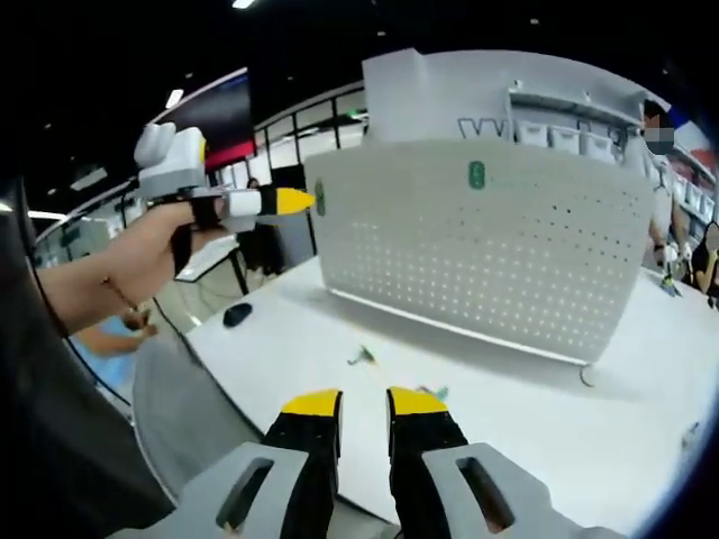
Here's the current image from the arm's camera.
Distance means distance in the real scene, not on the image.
(1) Can you measure point (525, 298) to point (297, 284)?
Solution: 62.8 centimeters
(2) What's the depth of point (284, 134) in this frame?
Solution: 406.8 centimeters
(3) Give me the range from the camera to point (297, 284).
Solution: 73.6 centimeters
(4) Guess how far point (249, 173) is from the lens.
Solution: 478.1 centimeters
(5) What's the front-to-back distance from point (297, 349) to point (365, 129), relative to the camera?
Solution: 204.5 centimeters
(6) Estimate depth: point (525, 298).
Solution: 35.1 centimeters
